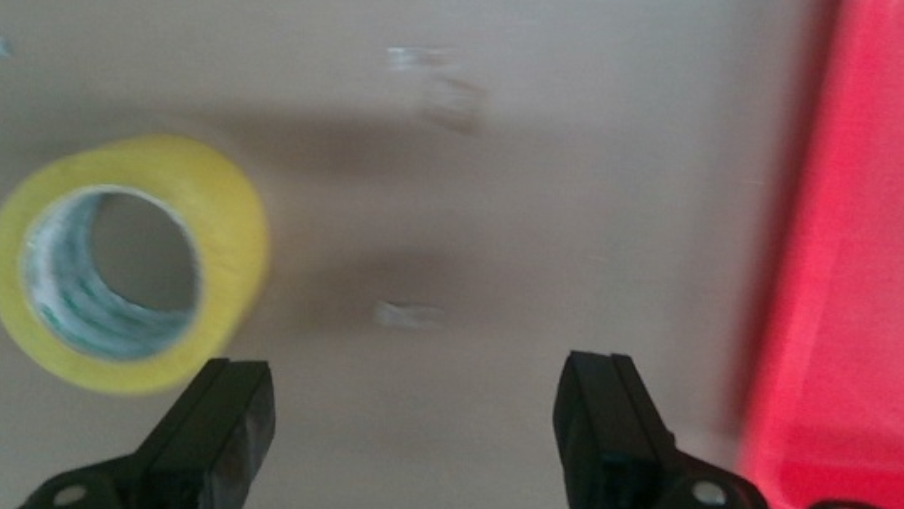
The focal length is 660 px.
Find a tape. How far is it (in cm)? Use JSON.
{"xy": [92, 337], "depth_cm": 29.6}
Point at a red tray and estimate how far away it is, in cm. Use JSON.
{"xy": [876, 389], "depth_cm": 34.5}
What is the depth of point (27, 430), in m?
0.347
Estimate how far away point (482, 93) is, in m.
0.313
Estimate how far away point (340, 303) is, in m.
0.335
